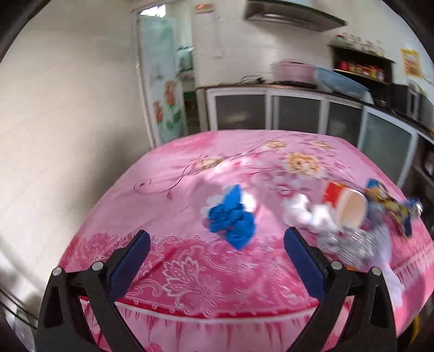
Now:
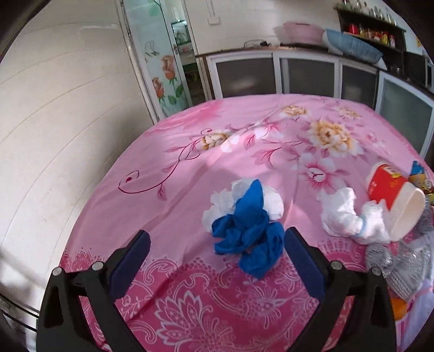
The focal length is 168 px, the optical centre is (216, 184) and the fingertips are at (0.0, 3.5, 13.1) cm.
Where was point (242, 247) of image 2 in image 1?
[227, 229]
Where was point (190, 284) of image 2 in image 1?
[190, 252]
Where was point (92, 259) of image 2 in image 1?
[109, 238]
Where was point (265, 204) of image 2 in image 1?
[243, 201]
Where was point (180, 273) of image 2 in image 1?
[183, 245]
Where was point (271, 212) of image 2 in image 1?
[247, 206]
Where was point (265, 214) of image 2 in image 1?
[243, 207]
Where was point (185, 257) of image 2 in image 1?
[187, 235]
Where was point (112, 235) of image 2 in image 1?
[128, 221]
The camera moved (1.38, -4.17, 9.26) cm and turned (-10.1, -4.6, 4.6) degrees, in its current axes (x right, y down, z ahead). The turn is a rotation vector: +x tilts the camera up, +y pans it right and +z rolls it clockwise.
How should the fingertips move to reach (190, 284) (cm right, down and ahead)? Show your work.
Match in image 1: (190, 252)
Lens distortion: too large to triangulate
Depth ≈ 14.3 cm
Right of the camera ≈ -2.5 cm
Down from the camera ≈ 9.9 cm
Offset = (right, down, depth) - fingertips = (-2.5, 9.9, 14.3) - (0.0, 3.5, 13.1) = (-2.5, 6.4, 1.2) cm
Between the fingers? no
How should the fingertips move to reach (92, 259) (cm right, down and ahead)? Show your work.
Match in image 1: (109, 238)
Lens distortion: too large to triangulate
Depth ≈ 16.1 cm
Right of the camera ≈ -16.7 cm
Down from the camera ≈ 10.1 cm
Offset = (right, down, depth) - fingertips = (-16.7, 10.1, 16.1) - (0.0, 3.5, 13.1) = (-16.7, 6.6, 3.0) cm
Between the fingers? no
